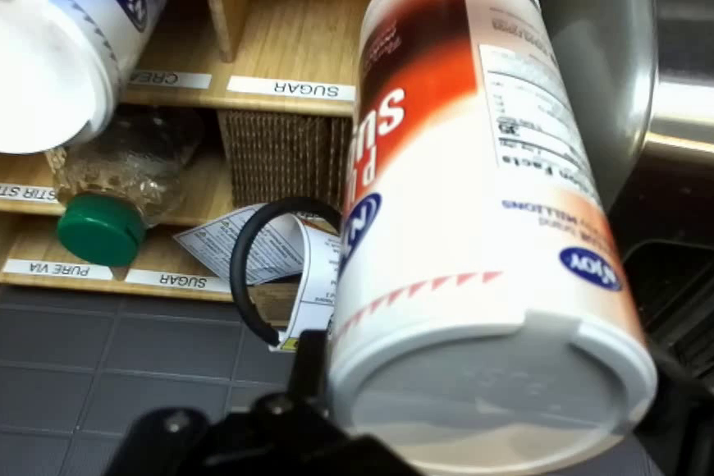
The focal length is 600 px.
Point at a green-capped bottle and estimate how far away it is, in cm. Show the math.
Position in the image: (101, 231)
Edge pixels: (125, 109), (125, 266)
Apparent size = 266 - 109 = 157 px
Real size: about 8.8 cm
Distance = focal length * real size / apparent size = 600 * 8.8 / 157 = 33.6 cm
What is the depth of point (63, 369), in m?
0.440
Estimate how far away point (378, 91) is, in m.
0.182
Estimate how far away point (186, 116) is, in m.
0.350
